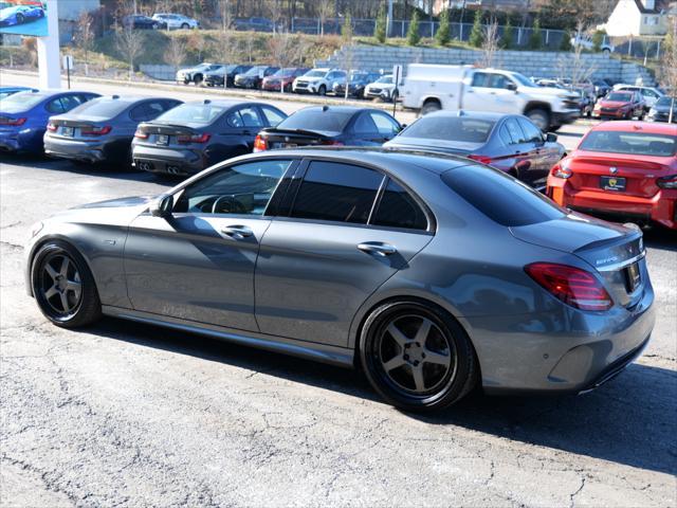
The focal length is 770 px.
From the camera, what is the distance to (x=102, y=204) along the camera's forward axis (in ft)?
19.6

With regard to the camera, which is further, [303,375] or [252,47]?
[252,47]

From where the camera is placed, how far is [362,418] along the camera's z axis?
178 inches

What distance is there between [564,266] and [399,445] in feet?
4.36

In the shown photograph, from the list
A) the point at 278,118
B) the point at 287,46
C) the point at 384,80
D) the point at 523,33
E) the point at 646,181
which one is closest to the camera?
the point at 646,181

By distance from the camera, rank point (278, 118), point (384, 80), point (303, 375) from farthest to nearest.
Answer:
point (384, 80), point (278, 118), point (303, 375)

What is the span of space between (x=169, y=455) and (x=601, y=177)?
7.56m

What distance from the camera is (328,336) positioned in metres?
4.77

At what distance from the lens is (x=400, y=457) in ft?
13.2

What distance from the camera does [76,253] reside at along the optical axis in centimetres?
574

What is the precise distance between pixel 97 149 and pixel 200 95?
26.4 metres

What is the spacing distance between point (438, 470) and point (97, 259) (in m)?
3.06

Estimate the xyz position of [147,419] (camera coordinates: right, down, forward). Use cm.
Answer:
(-110, 95, 440)

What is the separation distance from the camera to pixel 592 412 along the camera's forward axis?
4727 millimetres

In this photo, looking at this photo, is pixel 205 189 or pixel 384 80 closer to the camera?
pixel 205 189

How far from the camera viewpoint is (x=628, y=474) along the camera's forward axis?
394 centimetres

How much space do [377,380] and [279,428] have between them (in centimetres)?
66

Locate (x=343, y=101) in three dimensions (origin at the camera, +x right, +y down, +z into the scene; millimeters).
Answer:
(259, -8303, 41562)

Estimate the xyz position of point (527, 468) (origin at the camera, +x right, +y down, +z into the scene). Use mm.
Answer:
(978, 1110, 3965)

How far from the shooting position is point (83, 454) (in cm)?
398

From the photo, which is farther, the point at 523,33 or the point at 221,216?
the point at 523,33

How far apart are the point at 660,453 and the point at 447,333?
4.32ft

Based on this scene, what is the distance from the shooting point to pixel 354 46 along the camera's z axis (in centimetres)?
6341
